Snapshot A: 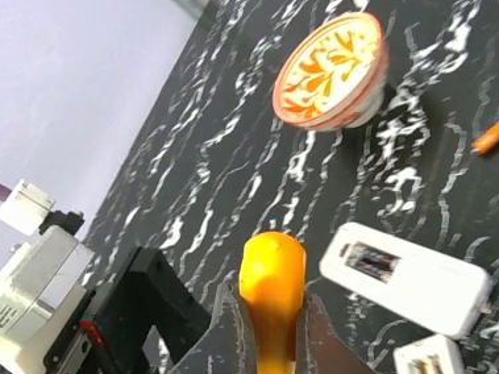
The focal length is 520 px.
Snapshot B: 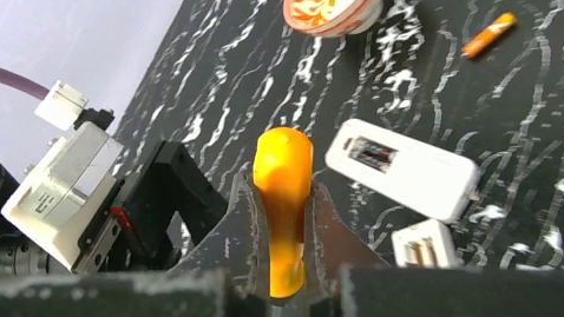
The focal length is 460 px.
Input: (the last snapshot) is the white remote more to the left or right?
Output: Right
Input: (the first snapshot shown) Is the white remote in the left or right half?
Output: Right
